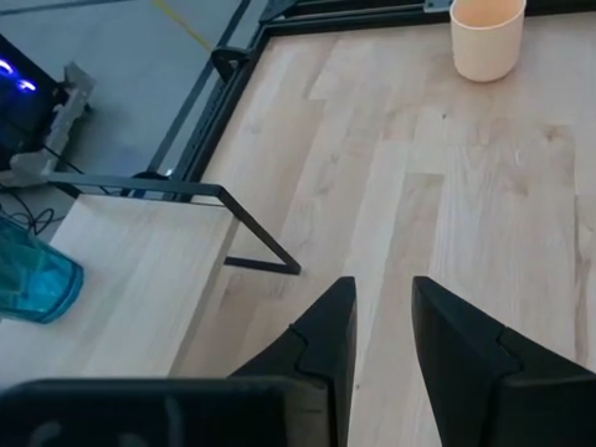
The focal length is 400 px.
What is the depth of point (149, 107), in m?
2.211
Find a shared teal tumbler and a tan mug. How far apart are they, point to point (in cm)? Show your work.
Shared teal tumbler: pixel (15, 279), depth ≈ 30.3 cm
Tan mug: pixel (487, 44), depth ≈ 47.8 cm
Difference across the image ≈ 49.4 cm
Depth difference = 47.8 − 30.3 = 17.5 cm
Total distance = √(difference across the image² + depth difference²) = √(49.4² + 17.5²) = 52.4 cm
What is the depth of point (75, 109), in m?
2.166
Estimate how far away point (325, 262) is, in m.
0.468
